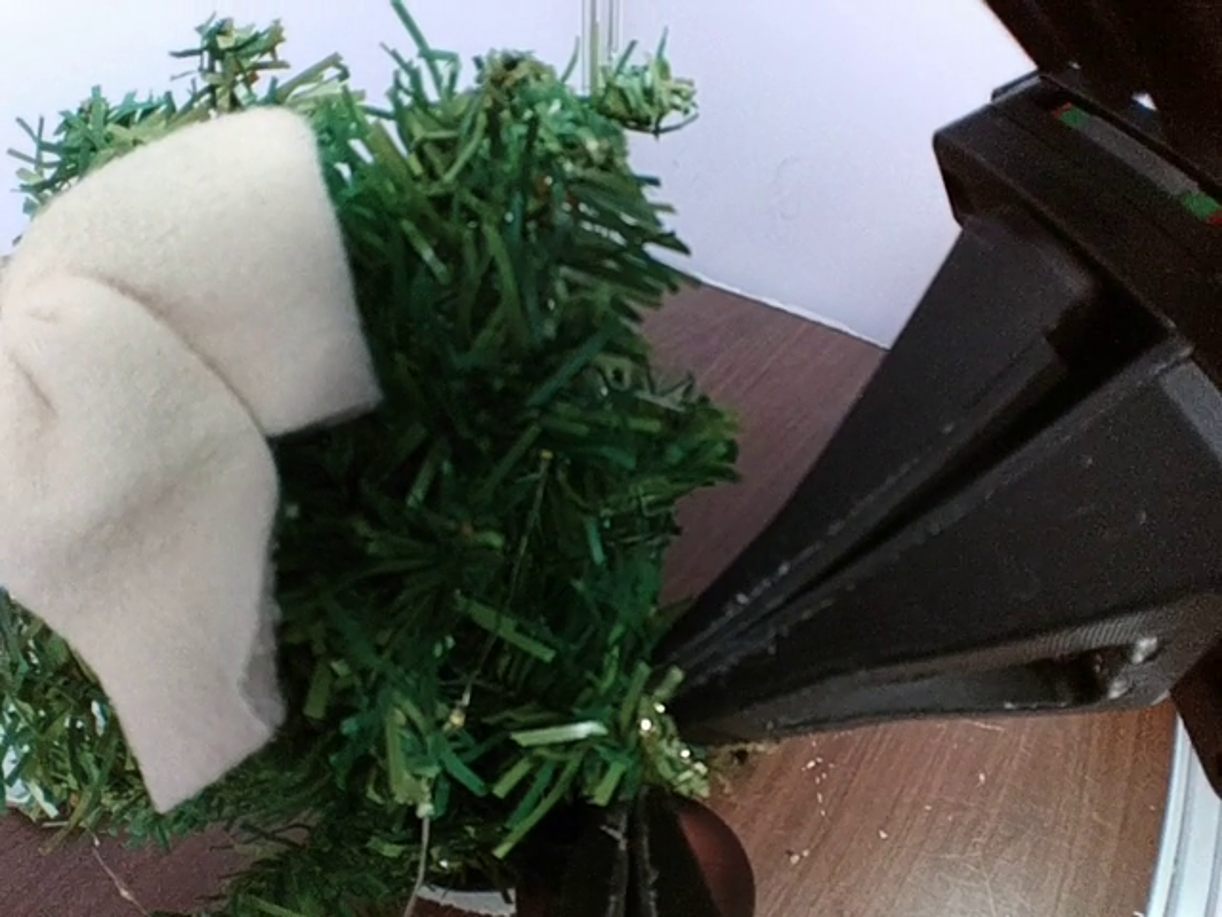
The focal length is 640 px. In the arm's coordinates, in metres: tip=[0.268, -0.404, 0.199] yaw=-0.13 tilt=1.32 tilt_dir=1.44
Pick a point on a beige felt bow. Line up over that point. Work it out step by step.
Beige felt bow: pixel (180, 325)
Going straight down, the gripper lands at: (633, 812)
Gap right in the image ≈ -0.054 m
Gap up in the image ≈ 0.017 m
Image right, in the arm's axes = (cos(yaw), sin(yaw)) = (cos(-0.13), sin(-0.13)) = (0.992, -0.130)
Image up, in the arm's axes = (-sin(yaw), cos(yaw)) = (0.130, 0.992)
Move = gap right · image right + gap up · image up = -0.054 · (0.992, -0.130) + 0.017 · (0.130, 0.992) = (-0.051, 0.024) m
Goal = tip + move = (0.268, -0.404) + (-0.051, 0.024) = (0.217, -0.380) m
Distance to move = √((-0.051)² + 0.024²) = 0.056 m
Lined up before the move (within 0.02 m)? 0.056 ≥ 0.02, so no
